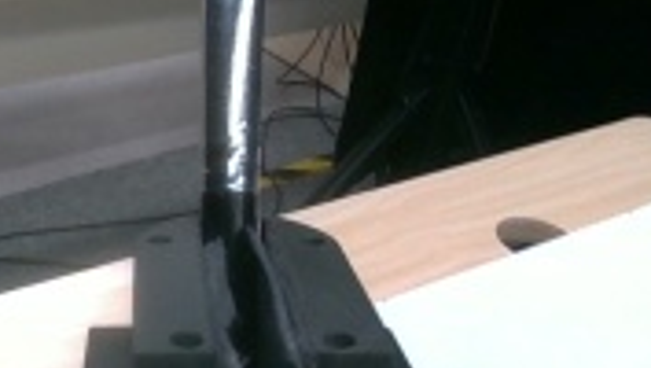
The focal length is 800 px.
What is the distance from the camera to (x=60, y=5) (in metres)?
1.45

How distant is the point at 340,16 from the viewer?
2.01 meters

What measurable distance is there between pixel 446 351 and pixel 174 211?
1.33 meters

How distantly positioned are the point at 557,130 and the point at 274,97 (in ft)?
2.87

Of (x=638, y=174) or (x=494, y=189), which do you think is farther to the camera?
(x=638, y=174)

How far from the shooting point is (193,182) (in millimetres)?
1773

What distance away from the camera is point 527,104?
1535 mm

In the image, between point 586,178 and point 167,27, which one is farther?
point 167,27

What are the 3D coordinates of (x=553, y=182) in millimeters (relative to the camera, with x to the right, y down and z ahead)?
(150, 0, 587)

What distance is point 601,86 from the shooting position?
1.40m

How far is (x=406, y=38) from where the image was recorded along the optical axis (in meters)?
1.53

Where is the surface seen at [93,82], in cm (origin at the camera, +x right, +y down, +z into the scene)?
(-60.8, -26.8, 204.4)

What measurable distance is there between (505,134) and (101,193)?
0.81 meters

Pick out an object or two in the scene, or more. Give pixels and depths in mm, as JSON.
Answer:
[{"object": "brush", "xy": [229, 16], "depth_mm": 93}]

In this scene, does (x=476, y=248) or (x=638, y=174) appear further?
(x=638, y=174)

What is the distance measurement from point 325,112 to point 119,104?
21.70 inches

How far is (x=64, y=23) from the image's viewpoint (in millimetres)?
1474

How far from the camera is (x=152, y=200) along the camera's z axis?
1675mm
